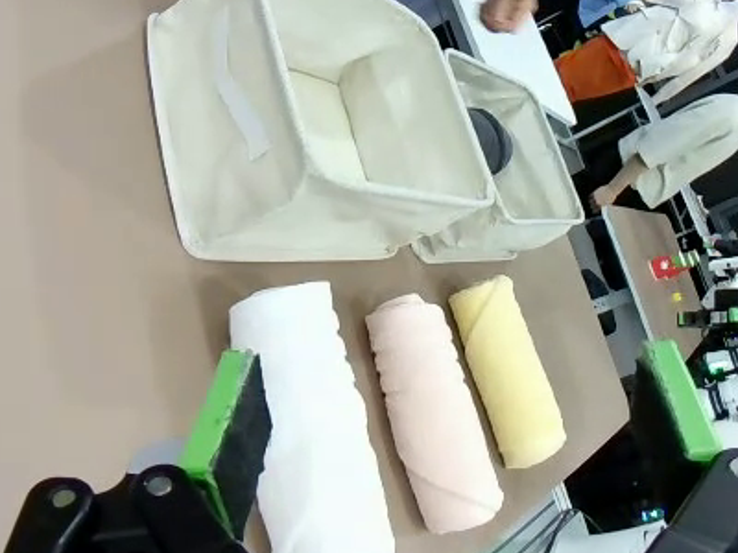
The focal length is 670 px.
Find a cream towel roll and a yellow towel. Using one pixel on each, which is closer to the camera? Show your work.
Cream towel roll: at (432, 411), depth ≈ 54.7 cm
Yellow towel: at (510, 378), depth ≈ 69.6 cm
Comparison: 54.7 < 69.6
Closer: cream towel roll
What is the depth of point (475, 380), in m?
0.722
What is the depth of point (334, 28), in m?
0.631
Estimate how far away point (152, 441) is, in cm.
36.7
